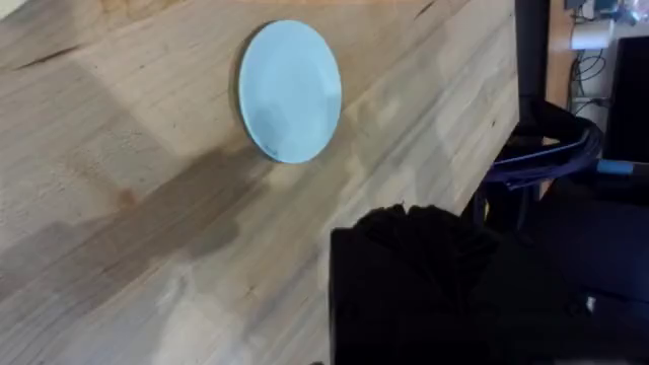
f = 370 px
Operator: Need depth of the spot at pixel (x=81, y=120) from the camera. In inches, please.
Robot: I'd estimate 7.9 in.
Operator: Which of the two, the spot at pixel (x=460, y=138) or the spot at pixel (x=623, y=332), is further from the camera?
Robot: The spot at pixel (x=460, y=138), I'd say.
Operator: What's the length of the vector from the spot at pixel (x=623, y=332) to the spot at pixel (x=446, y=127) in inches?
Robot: I'd say 18.6 in.
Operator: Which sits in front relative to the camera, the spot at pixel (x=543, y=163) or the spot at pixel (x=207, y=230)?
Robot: Going with the spot at pixel (x=207, y=230).
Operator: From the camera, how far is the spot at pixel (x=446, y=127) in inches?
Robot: That's 21.6 in.
